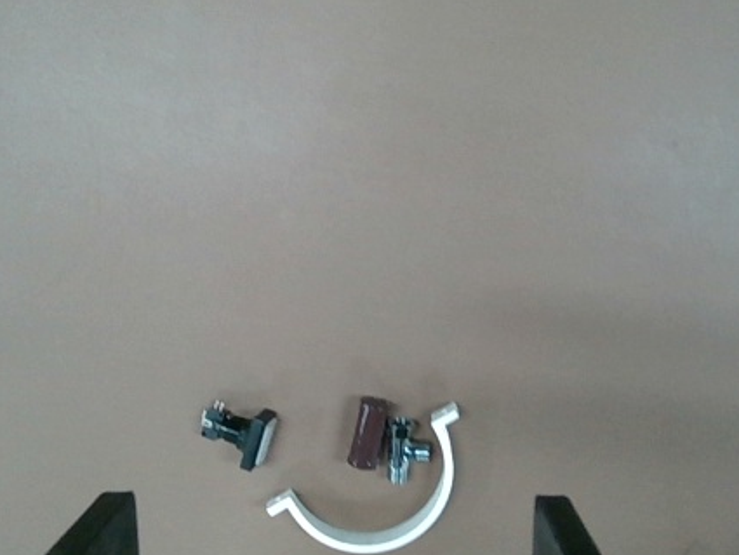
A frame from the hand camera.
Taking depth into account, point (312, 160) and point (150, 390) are 26 cm apart.
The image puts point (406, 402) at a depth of 63 cm.
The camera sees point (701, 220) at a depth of 60 cm.
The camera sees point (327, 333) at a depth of 62 cm.
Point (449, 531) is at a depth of 64 cm.
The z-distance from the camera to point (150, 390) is 63 cm.
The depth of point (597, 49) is 58 cm.
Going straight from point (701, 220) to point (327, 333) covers 35 cm.
